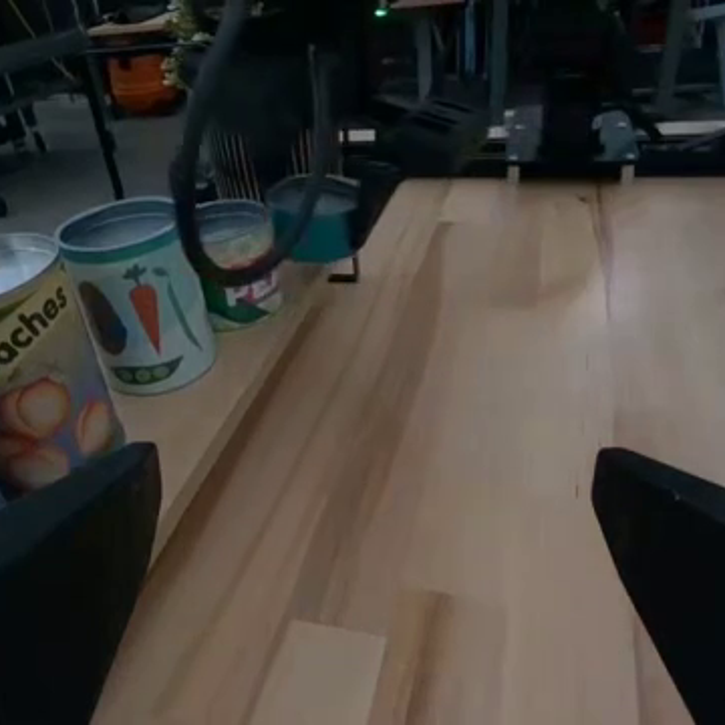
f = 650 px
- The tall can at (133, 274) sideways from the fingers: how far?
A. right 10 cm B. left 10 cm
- B
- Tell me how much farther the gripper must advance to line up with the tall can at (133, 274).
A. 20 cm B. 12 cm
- A
